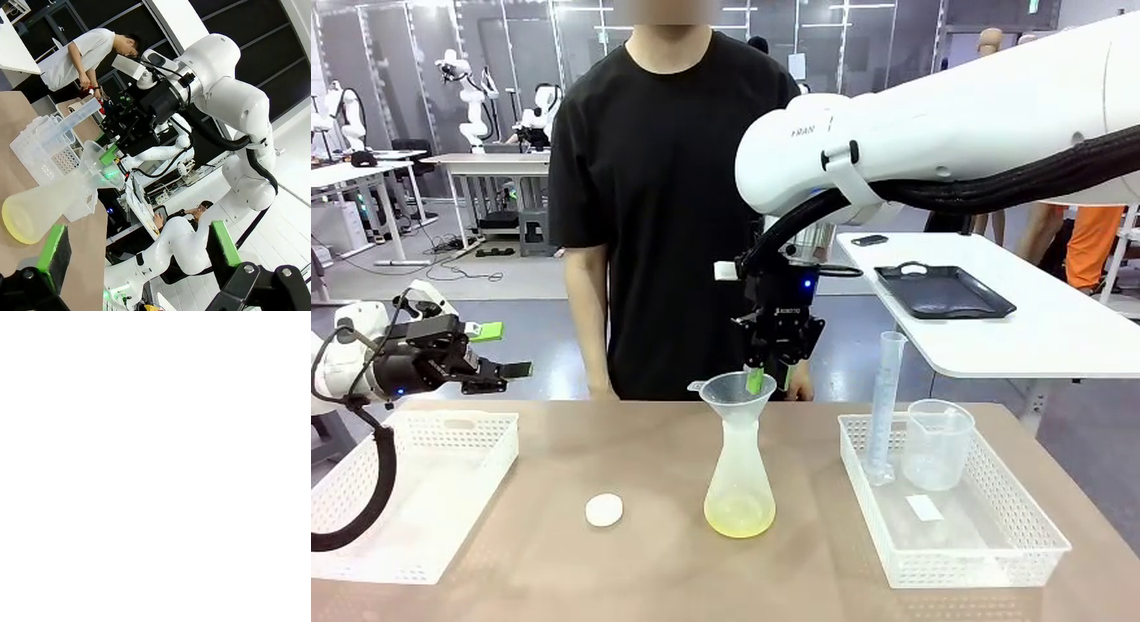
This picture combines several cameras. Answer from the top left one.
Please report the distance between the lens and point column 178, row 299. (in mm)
about 2653 millimeters
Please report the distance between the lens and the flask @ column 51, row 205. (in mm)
about 410 millimeters
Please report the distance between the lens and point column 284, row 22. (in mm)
about 4401 millimeters
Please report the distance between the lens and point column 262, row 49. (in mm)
about 4470 millimeters
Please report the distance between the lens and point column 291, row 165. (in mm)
about 3683 millimeters
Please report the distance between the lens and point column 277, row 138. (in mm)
about 4605 millimeters
